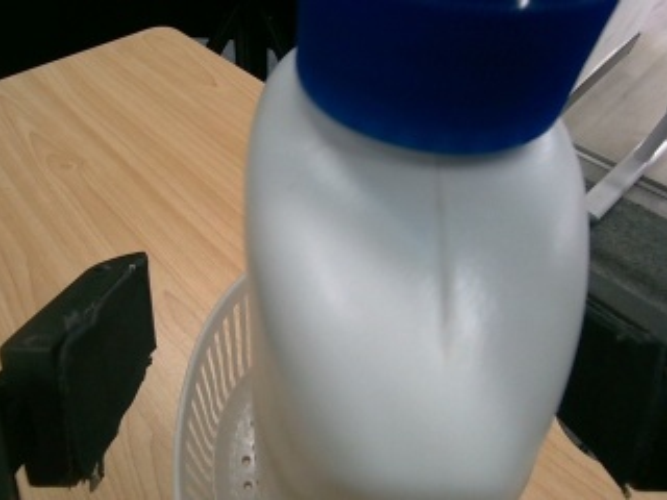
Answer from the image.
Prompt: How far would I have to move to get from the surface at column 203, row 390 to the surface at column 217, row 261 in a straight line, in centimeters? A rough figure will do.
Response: Looks like 15 cm.

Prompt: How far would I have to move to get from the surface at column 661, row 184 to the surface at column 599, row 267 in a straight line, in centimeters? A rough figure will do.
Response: Looks like 42 cm.

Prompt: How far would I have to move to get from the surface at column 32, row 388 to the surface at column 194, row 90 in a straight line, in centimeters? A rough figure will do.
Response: Looks like 41 cm.

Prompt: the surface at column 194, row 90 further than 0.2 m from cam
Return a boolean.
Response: true

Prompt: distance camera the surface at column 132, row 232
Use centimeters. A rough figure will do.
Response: Approximately 31 cm.

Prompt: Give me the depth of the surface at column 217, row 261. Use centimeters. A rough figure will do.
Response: It's 30 cm away.

